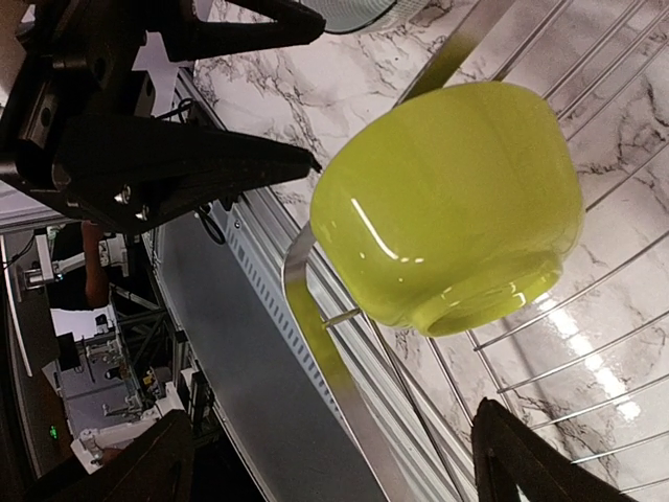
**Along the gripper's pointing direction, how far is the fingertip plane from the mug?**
0.026 meters along the approach axis.

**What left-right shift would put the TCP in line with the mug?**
For the mug: 0.030 meters right.

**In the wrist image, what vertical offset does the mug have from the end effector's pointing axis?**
I'd say 0.055 meters up.

